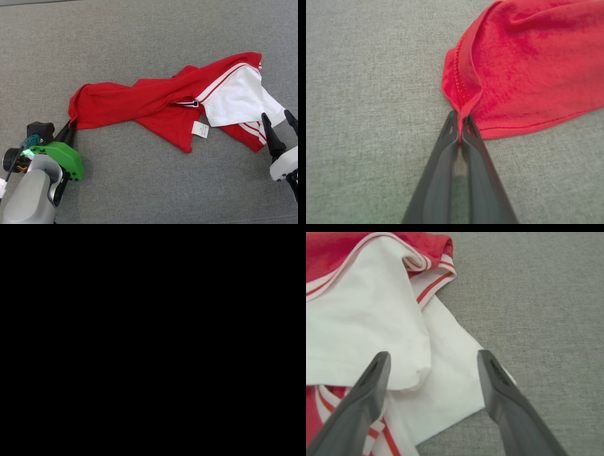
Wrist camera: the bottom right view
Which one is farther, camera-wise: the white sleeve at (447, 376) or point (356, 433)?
The white sleeve at (447, 376)
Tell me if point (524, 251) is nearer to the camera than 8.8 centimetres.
No
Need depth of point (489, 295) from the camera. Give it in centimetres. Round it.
~18 centimetres
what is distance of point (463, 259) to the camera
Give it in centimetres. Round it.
~21 centimetres
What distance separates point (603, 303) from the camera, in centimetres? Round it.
~17 centimetres
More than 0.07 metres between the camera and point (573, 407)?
Yes
